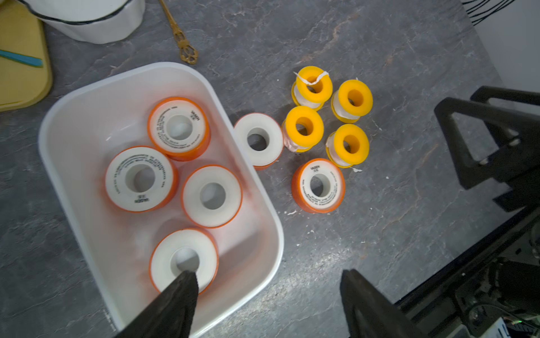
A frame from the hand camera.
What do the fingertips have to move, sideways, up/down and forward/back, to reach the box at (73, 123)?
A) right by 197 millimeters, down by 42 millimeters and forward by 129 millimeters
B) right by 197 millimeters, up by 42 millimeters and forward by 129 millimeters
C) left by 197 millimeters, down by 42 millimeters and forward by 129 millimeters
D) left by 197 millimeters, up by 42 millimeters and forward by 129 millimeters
D
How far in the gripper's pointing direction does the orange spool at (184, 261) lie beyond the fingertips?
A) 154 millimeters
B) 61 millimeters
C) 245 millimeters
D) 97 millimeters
D
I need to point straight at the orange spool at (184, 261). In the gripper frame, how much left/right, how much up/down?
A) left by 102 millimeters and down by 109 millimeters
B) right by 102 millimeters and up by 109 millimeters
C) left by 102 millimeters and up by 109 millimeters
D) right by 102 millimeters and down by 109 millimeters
A
